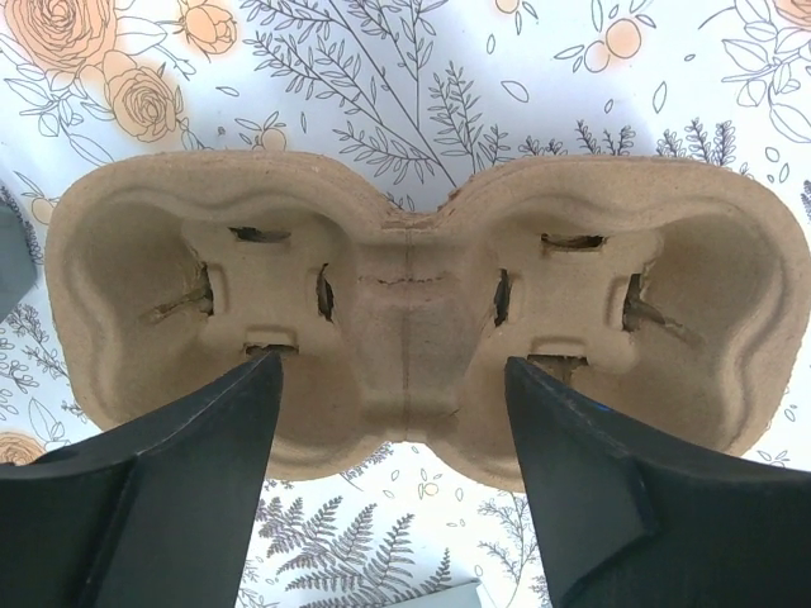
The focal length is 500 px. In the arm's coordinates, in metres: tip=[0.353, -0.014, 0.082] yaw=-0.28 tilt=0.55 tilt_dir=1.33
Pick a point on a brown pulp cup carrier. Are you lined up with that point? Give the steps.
Brown pulp cup carrier: pixel (649, 278)
Where the gripper would land: (391, 368)
Error right in the image ≈ 0.086 m
Error up in the image ≈ 0.022 m
Image right, in the arm's axes = (cos(yaw), sin(yaw)) = (cos(-0.28), sin(-0.28)) = (0.961, -0.276)
Image up, in the arm's axes = (-sin(yaw), cos(yaw)) = (0.276, 0.961)
Move = error right * image right + error up * image up = 0.086 * (0.961, -0.276) + 0.022 * (0.276, 0.961) = (0.089, -0.003) m
Target = tip + move = (0.353, -0.014) + (0.089, -0.003) = (0.442, -0.017) m
Distance to move = sqrt(0.089^2 + (-0.003)^2) = 0.089 m
Lined up (within 0.02 m)? 0.089 >= 0.02, so no
